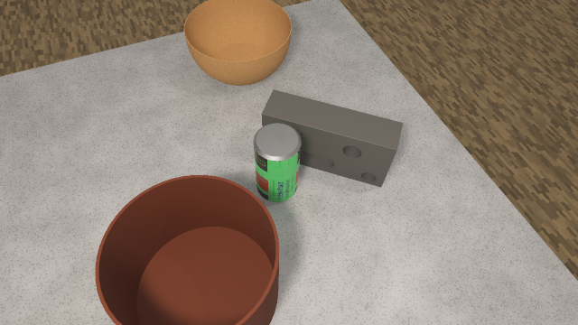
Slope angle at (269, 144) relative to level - 0°
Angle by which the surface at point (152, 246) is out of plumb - 0°
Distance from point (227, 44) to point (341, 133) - 15 inches
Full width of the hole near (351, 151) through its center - 1 inch
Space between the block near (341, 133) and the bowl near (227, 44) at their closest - 3 inches
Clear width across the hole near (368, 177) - 1 inch
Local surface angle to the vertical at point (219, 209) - 0°
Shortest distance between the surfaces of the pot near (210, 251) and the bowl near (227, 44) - 10 inches
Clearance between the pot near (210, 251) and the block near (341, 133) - 6 inches
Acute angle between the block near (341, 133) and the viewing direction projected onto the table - 74°
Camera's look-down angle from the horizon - 55°
